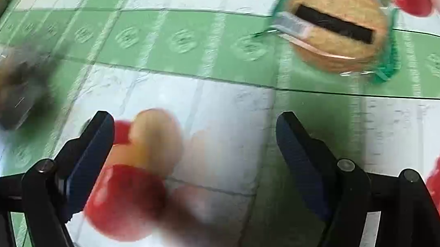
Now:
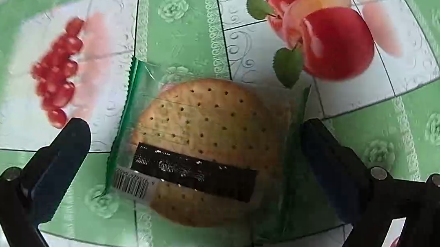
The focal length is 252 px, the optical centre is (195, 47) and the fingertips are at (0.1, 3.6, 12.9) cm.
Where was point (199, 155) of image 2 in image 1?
[340, 16]
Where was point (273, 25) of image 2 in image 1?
out of view
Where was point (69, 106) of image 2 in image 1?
out of view
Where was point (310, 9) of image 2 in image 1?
out of view
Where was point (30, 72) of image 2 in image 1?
out of view
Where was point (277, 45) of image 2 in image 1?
out of view
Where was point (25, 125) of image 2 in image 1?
out of view
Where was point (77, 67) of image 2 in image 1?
out of view
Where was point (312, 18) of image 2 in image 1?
out of view
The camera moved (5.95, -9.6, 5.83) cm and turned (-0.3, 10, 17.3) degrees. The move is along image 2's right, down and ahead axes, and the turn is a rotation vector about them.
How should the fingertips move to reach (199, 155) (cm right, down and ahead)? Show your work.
Same point in image 1: (340, 16)
Lens distortion: too large to triangulate
Depth by eye: about 10.7 cm
Right of the camera: about 0.2 cm
Down from the camera: about 4.9 cm
Offset = (right, down, depth) - fingertips = (0.2, 4.9, 10.7) - (0.1, 3.6, 12.9) = (0.1, 1.3, -2.2) cm
Is that point where the fingertips would close? yes
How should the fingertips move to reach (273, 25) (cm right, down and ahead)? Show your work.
Same point in image 1: out of view, so can't triangulate
Depth by eye: about 15.1 cm
Right of the camera = (x - centre x) * depth / focal length = (273 - 195) * 15.1 / 252 = 4.7 cm
Down from the camera = (y - centre y) * depth / focal length = (25 - 47) * 15.1 / 252 = -1.3 cm
Offset = (right, down, depth) - fingertips = (4.7, -1.3, 15.1) - (0.1, 3.6, 12.9) = (4.6, -4.9, 2.2) cm
Is that point where the fingertips would close? no
